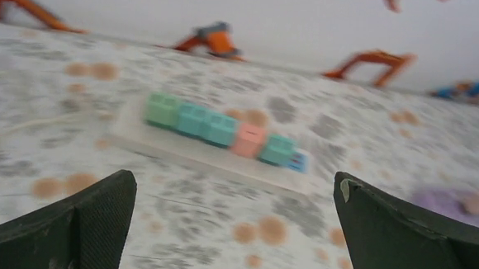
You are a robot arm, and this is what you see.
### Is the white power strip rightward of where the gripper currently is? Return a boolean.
False

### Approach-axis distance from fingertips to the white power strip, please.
0.210 meters

